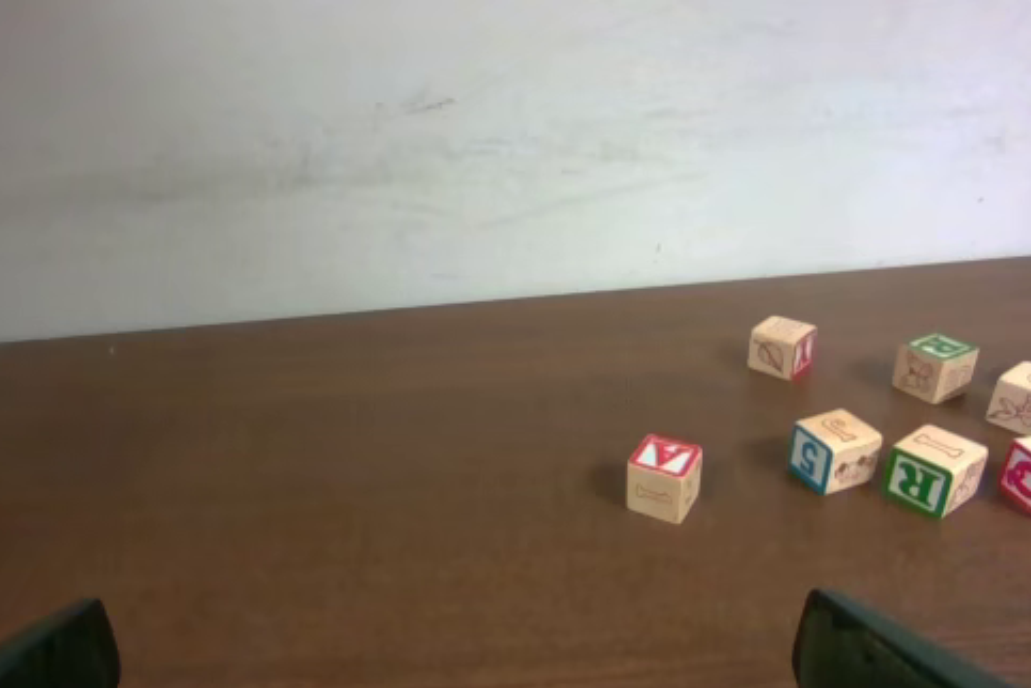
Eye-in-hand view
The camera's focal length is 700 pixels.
**Question:** Find the true width of the red-faced cube. In cm, please. Use a full sentence.
**Answer:** To fit around the red-faced cube, the fingers should spread 3.8 cm.

